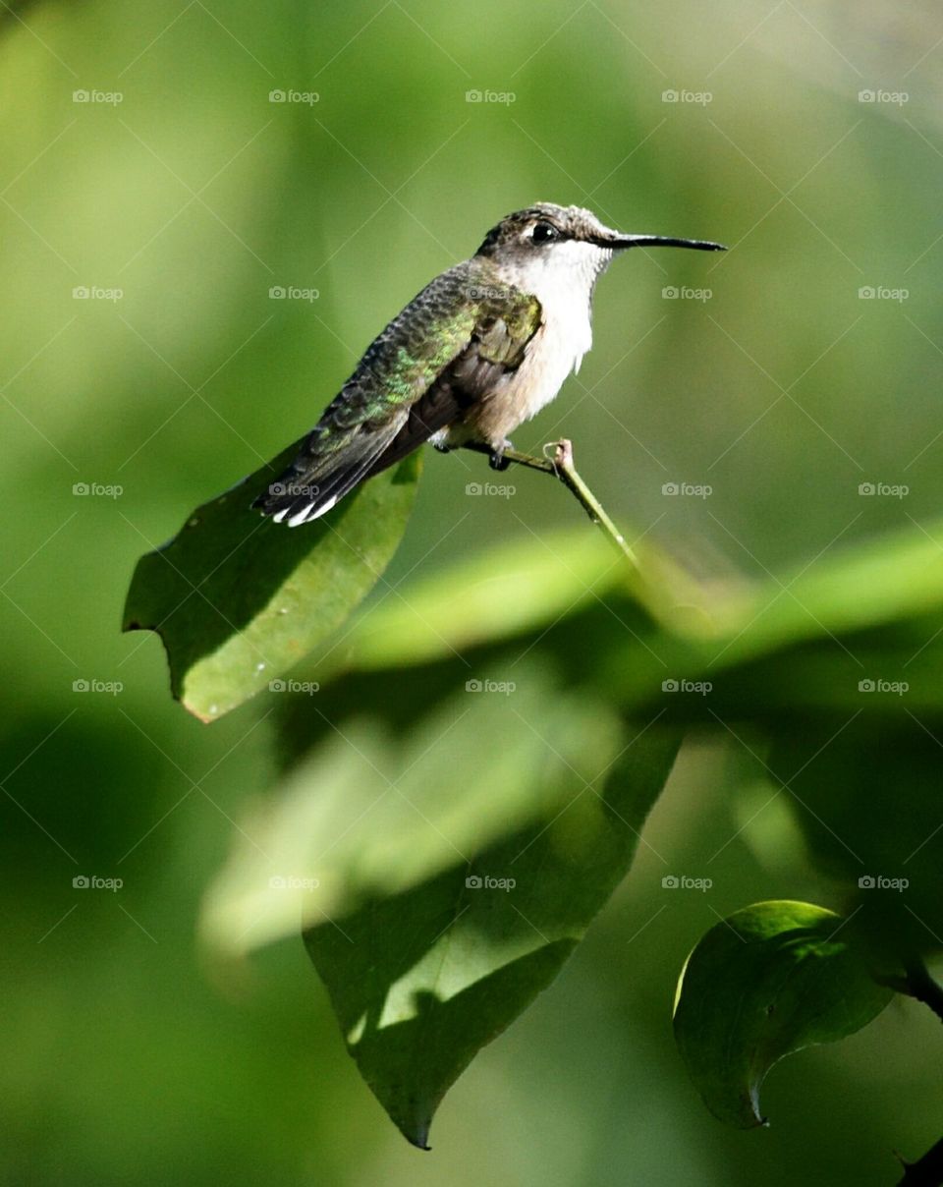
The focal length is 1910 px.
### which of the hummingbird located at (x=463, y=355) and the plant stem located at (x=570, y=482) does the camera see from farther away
hummingbird

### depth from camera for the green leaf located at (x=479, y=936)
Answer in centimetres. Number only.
20.9

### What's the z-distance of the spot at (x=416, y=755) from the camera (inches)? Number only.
9.0

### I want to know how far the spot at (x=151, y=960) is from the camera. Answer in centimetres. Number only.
37.1

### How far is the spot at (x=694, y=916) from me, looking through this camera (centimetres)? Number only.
37.5

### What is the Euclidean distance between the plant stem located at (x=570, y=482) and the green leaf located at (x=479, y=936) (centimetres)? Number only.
5.3

